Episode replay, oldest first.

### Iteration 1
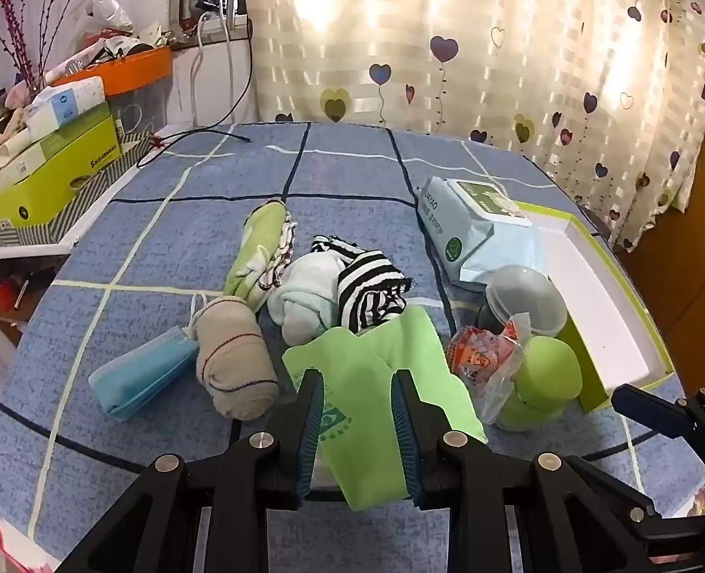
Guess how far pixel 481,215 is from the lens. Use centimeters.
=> 25.9 cm.

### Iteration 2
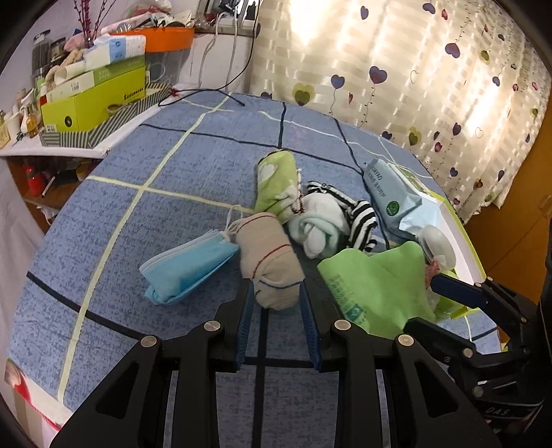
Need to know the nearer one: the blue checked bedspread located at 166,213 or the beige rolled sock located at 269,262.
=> The beige rolled sock.
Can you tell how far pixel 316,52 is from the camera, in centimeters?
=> 44.0 cm.
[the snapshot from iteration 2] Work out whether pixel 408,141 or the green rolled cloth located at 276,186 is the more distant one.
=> Pixel 408,141.

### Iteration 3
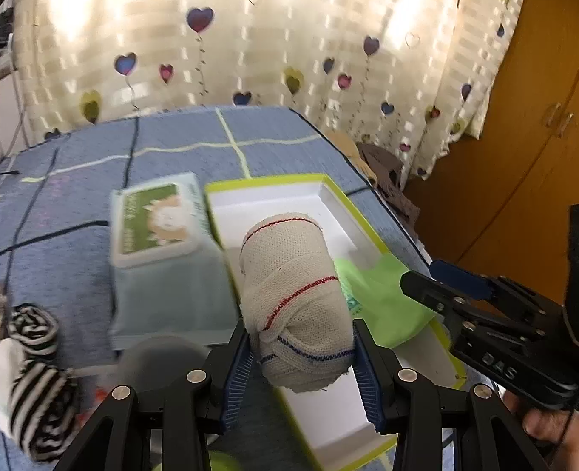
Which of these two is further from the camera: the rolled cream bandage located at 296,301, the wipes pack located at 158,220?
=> The wipes pack.
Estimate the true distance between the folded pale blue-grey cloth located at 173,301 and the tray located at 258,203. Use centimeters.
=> 17.6 cm.
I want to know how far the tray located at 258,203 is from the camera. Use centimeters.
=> 30.3 cm.
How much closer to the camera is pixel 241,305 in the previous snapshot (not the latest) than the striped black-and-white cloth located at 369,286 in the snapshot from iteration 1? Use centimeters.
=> 11.1 cm.

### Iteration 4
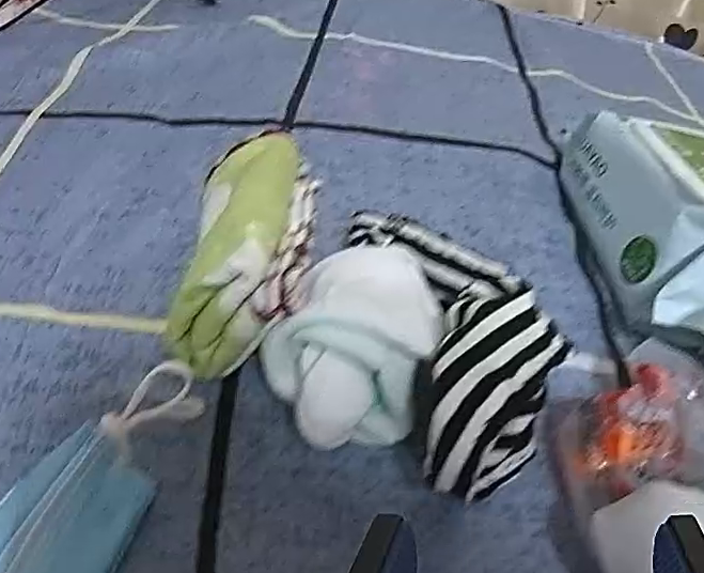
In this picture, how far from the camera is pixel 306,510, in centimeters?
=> 20.8 cm.
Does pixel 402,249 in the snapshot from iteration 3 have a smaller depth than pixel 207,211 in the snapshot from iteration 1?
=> Yes.
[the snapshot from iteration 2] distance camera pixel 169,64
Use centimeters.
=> 44.4 cm.

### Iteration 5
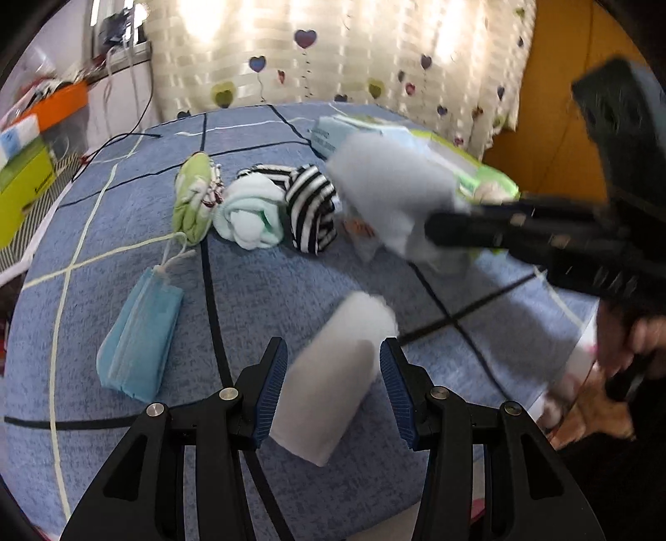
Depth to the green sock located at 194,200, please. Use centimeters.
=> 16.7 cm.
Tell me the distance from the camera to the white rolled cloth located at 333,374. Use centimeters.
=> 13.8 cm.
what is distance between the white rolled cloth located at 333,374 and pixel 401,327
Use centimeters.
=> 6.2 cm.

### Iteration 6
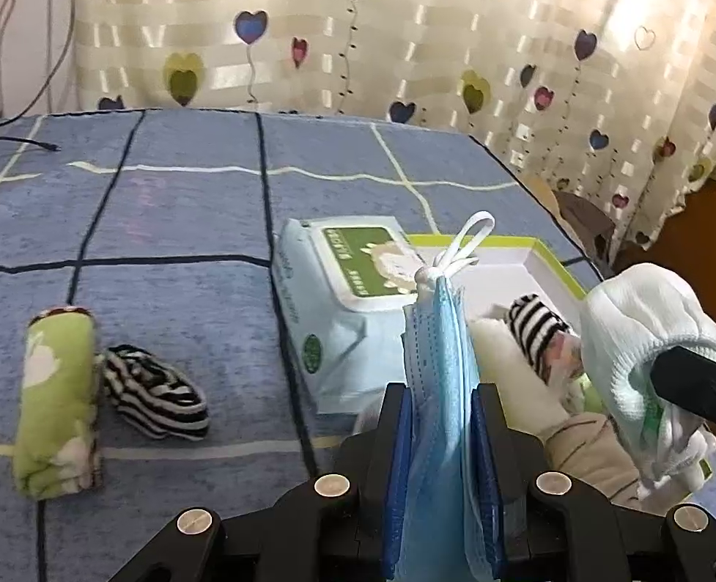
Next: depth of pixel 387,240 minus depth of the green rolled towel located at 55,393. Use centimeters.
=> 10.6 cm.
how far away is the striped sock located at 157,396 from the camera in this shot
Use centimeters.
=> 21.9 cm.
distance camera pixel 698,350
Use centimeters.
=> 11.9 cm.
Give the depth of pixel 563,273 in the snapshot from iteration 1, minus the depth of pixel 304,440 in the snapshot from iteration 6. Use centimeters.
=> 7.8 cm.
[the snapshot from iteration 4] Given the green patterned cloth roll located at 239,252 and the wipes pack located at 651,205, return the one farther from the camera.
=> The wipes pack.
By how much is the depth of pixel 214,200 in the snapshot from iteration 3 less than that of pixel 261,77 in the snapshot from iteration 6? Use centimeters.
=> 29.2 cm.
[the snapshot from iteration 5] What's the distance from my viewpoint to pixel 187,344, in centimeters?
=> 14.2 cm.
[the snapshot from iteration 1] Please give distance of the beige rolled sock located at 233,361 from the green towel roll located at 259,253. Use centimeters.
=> 8.3 cm.
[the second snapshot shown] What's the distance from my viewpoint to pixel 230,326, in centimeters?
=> 7.9 cm.
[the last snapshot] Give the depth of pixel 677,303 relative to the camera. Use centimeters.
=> 13.0 cm.
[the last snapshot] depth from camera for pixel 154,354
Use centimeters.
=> 27.6 cm.
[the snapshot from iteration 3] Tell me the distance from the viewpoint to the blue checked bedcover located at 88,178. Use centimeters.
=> 28.6 cm.
